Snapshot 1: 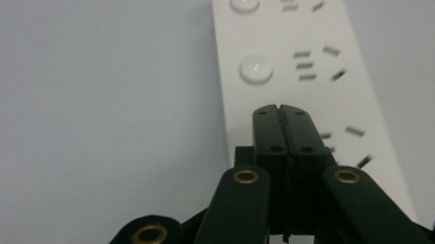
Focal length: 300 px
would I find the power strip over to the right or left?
right
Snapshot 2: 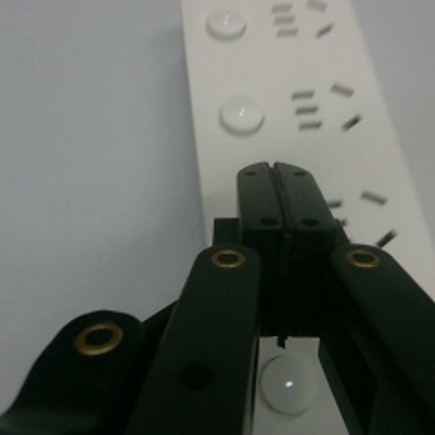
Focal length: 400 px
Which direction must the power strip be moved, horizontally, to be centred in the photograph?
left
